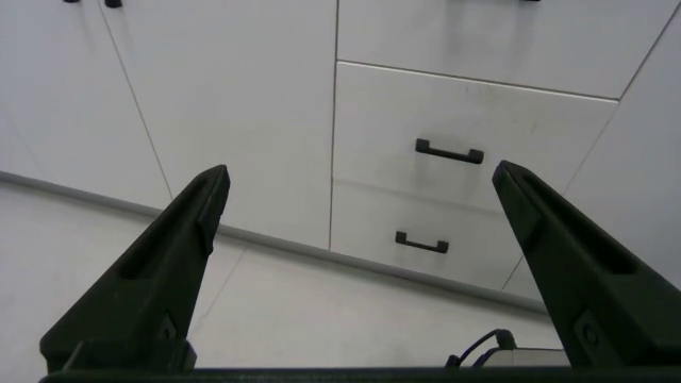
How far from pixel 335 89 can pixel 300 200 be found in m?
0.241

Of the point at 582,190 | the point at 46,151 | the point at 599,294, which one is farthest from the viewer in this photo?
the point at 46,151

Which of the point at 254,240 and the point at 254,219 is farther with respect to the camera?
the point at 254,240

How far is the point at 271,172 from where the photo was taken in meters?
0.662

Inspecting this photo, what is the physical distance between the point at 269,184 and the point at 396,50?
1.139 ft

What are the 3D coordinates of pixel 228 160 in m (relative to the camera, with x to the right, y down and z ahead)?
(-0.211, -0.073, 0.671)

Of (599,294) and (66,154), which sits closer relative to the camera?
(599,294)

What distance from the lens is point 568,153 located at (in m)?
0.500

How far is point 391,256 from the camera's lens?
729 mm

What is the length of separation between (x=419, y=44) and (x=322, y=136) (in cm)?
20.9

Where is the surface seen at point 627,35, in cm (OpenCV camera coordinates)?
(33.3, -18.8, 39.9)

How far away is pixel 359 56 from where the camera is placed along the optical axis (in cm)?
48.9

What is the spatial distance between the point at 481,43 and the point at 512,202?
0.398m

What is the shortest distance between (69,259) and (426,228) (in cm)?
84.4

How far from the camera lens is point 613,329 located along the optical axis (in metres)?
0.076

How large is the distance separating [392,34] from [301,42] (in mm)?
129

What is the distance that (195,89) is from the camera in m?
0.590

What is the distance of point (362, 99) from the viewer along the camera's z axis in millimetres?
527

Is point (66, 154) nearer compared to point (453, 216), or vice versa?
point (453, 216)

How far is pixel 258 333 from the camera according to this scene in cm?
73.9

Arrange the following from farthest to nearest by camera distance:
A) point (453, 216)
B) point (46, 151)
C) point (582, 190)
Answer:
point (46, 151) > point (453, 216) > point (582, 190)

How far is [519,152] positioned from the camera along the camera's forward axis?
517mm

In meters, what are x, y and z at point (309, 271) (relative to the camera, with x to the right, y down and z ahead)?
(-0.070, 0.177, 0.839)
